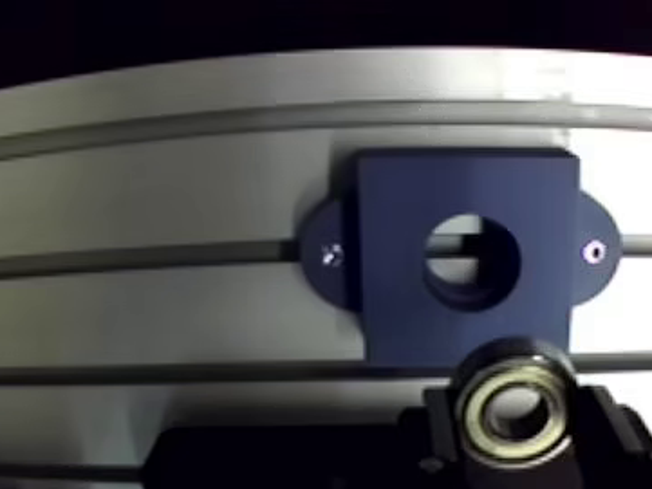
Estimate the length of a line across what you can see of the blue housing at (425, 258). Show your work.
Real size ≈ 11.8 cm
Edges: (298, 258), (618, 258)
Size in pixels = 618 − 298 = 320 px
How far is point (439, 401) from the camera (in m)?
0.169
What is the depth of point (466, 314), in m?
0.242
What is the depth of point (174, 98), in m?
0.231
